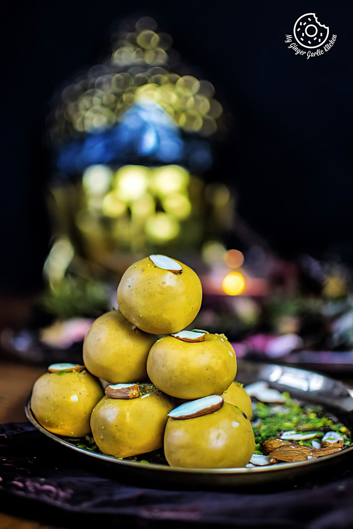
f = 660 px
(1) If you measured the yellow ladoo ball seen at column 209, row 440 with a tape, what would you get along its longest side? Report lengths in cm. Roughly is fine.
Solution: 4
